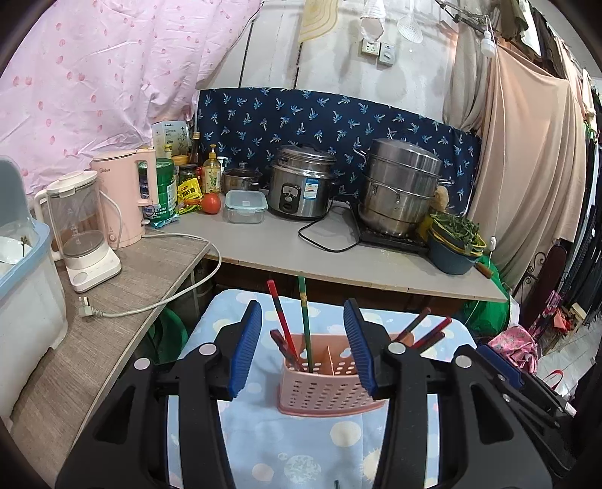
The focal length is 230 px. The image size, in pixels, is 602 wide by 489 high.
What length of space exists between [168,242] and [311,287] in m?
0.438

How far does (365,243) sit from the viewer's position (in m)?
0.809

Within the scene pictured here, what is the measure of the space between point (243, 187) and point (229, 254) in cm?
45.1

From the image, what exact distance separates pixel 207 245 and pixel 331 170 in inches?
21.32

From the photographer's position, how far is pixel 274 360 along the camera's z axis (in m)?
0.392

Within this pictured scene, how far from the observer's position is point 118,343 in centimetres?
26.4

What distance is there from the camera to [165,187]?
61.9 centimetres

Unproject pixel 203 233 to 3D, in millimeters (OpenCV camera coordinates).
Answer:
(-311, -32, 686)

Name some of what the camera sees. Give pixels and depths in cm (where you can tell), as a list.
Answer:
- desk (338,259): 67.9 cm
- dotted cloth (286,447)
- pink basket (331,391): 25.4 cm

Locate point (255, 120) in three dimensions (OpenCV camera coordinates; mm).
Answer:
(-219, -585, 975)

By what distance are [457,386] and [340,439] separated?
1.085 ft

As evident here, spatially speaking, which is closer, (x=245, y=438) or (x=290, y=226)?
(x=245, y=438)

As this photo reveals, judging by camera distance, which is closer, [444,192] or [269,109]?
[444,192]

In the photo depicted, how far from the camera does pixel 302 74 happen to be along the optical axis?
3.058ft

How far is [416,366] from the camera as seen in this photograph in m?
0.063

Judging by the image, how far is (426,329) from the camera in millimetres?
501

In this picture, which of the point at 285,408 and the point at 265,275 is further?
the point at 265,275

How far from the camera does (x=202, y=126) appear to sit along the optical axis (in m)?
0.991
